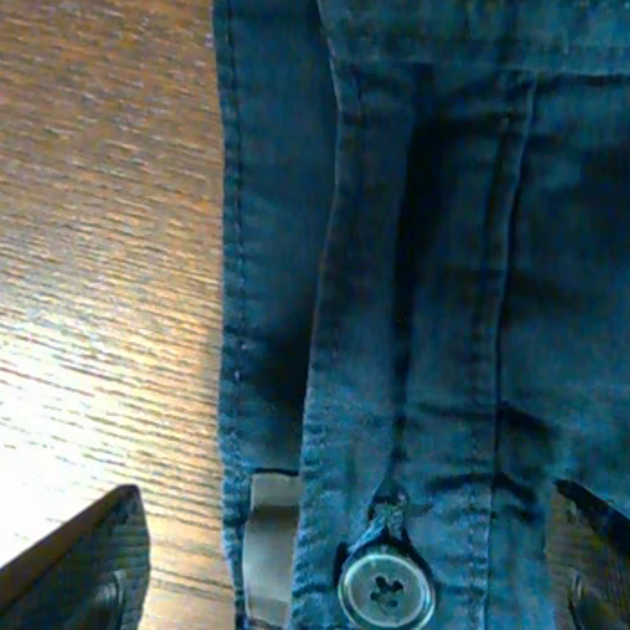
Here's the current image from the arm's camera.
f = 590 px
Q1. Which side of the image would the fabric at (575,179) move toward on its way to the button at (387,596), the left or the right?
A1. left

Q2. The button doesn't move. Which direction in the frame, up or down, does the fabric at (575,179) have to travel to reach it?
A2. down

